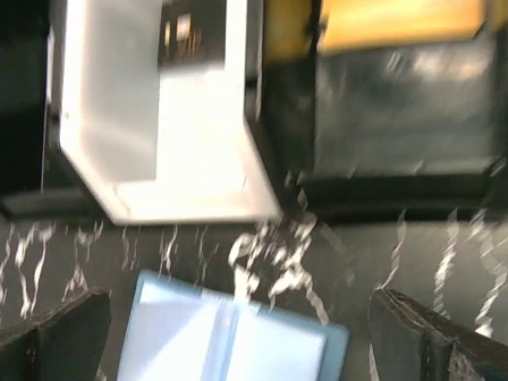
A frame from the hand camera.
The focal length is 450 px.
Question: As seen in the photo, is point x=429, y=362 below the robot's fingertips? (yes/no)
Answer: Yes

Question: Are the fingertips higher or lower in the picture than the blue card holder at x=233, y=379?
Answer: Higher

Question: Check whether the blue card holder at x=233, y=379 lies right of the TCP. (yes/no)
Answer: No

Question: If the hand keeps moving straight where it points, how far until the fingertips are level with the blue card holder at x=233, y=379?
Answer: 33 mm

